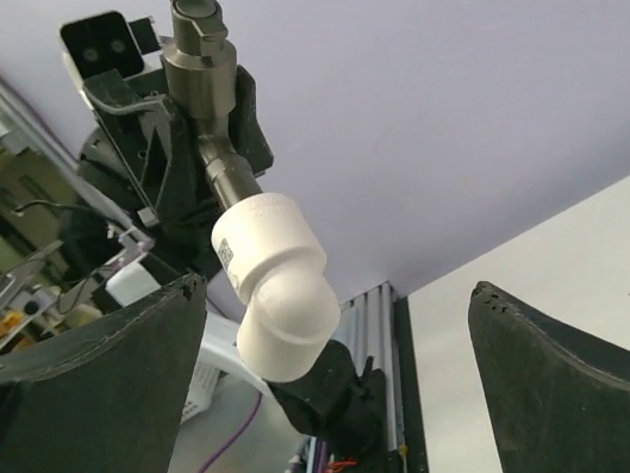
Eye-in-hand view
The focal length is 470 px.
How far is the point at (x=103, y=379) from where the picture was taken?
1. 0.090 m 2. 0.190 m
1.
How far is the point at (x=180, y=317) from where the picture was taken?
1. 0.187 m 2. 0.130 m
2.
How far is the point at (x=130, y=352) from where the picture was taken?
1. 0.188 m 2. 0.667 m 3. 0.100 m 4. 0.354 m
3.
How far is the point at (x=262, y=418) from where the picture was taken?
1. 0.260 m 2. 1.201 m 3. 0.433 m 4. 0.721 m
4.
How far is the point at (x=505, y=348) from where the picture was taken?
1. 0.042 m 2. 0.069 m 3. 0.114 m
3.
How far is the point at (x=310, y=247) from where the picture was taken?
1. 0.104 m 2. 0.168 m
2.
